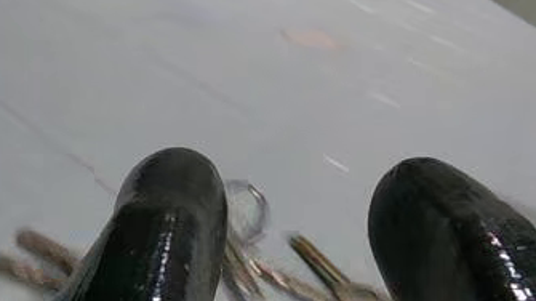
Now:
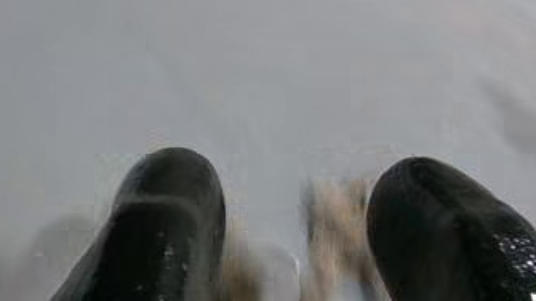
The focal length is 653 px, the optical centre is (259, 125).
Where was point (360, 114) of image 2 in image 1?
[213, 139]
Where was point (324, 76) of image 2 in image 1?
[178, 112]
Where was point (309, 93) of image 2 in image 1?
[165, 130]
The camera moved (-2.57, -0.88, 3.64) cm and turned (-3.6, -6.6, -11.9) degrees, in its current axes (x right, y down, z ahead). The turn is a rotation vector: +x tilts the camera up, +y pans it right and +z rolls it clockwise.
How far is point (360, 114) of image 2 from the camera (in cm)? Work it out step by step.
Same point in image 1: (213, 139)
Lens distortion: small
Without the rotation = (213, 139) rotated by (3.6, 6.6, 11.9) degrees = (290, 96)
Shift in x = 290 - 360 = -70 px
Pixels from centre = 290 - 259 = 31 px
Depth = (focal length * move right - pixels from centre * move ahead) / shift = (653 * (-2.57) - 31 * 3.64) / (-70) = (-1678.21 - 112.84) / (-70) = -1791.05 / (-70) = 25.6 cm
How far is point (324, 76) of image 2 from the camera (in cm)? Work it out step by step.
Same point in image 1: (178, 112)
Lens distortion: small
Without the rotation = (178, 112) rotated by (3.6, 6.6, 11.9) degrees = (262, 63)
Shift in x = 262 - 324 = -62 px
Pixels from centre = 262 - 259 = 3 px
Depth = (focal length * move right - pixels from centre * move ahead) / shift = (653 * (-2.57) - 3 * 3.64) / (-62) = (-1678.21 - 10.92) / (-62) = -1689.13 / (-62) = 27.2 cm
